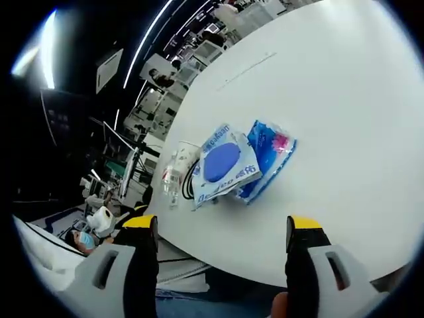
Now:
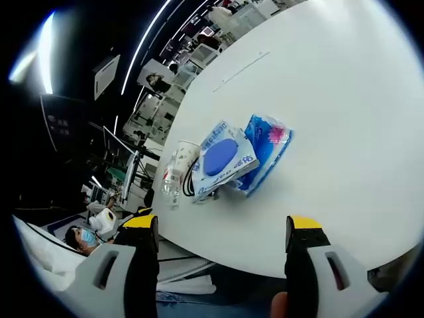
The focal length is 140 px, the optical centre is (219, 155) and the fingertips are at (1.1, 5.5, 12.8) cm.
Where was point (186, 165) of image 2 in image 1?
[186, 167]
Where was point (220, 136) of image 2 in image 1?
[222, 139]
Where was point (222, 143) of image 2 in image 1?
[224, 147]
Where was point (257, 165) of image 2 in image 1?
[259, 176]
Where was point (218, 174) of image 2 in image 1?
[219, 182]
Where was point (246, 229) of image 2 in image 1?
[245, 236]
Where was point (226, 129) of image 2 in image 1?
[228, 132]
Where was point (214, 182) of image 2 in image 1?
[215, 191]
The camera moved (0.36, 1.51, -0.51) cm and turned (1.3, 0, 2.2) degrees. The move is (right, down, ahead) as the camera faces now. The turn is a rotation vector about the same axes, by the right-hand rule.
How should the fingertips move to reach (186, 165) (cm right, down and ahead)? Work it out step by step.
Match in image 1: (186, 167)
Lens distortion: small
Without the rotation = (186, 167) rotated by (-1.3, 0, -2.2) degrees = (186, 171)
Parallax in y = 171 - 165 = 6 px, too small to triangulate
Depth by eye ≈ 37.2 cm
Right of the camera ≈ -8.9 cm
Down from the camera ≈ 3.0 cm
From the fingertips = (right, down, depth) - fingertips = (-8.9, 3.0, 37.2) - (1.1, 5.5, 12.8) = (-10.0, -2.5, 24.4) cm
If I closed now, would that point be between the fingertips? no
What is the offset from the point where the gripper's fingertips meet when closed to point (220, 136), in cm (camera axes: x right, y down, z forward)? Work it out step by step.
Match in image 1: (222, 139)
Lens distortion: small
Without the rotation = (222, 139) rotated by (-1.3, 0, -2.2) degrees = (221, 142)
Parallax in y = 142 - 136 = 6 px, too small to triangulate
Depth by eye ≈ 32.8 cm
Right of the camera ≈ 0.4 cm
Down from the camera ≈ -4.3 cm
From the fingertips = (right, down, depth) - fingertips = (0.4, -4.3, 32.8) - (1.1, 5.5, 12.8) = (-0.7, -9.8, 20.0) cm
If I closed now, would that point be between the fingertips? no
